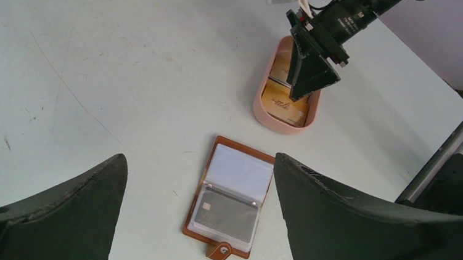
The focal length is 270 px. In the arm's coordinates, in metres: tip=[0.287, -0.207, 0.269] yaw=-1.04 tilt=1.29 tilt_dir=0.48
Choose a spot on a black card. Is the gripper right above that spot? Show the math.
Black card: pixel (225, 214)
Going straight down, the gripper lands at: (171, 209)
Offset right in the picture: about 0.079 m
Offset up in the picture: about -0.008 m
Picture right, in the arm's axes = (cos(yaw), sin(yaw)) = (cos(-1.04), sin(-1.04)) = (0.506, -0.862)
Picture up, in the arm's axes = (-sin(yaw), cos(yaw)) = (0.862, 0.506)
Move = offset right * picture right + offset up * picture up = 0.079 * (0.506, -0.862) + (-0.008) * (0.862, 0.506) = (0.033, -0.072) m
Goal = tip + move = (0.287, -0.207) + (0.033, -0.072) = (0.320, -0.279) m
Distance to move = sqrt(0.033^2 + (-0.072)^2) = 0.079 m
Lined up (within 0.02 m)? 0.079 >= 0.02, so no
